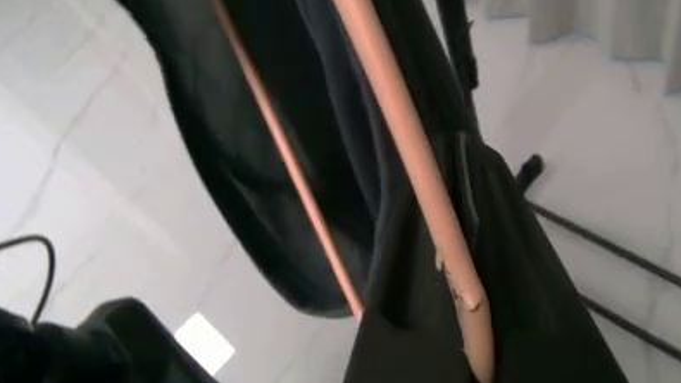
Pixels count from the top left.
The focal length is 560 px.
| farther one between the point at (81, 235) and the point at (611, 299) | point at (81, 235) |
| depth of the point at (559, 207) (centimetres) | 128 |
| camera-to-point at (11, 18) distance (centimetres) | 268 |
| the point at (530, 0) depth from viewpoint (centimetres) | 149 |
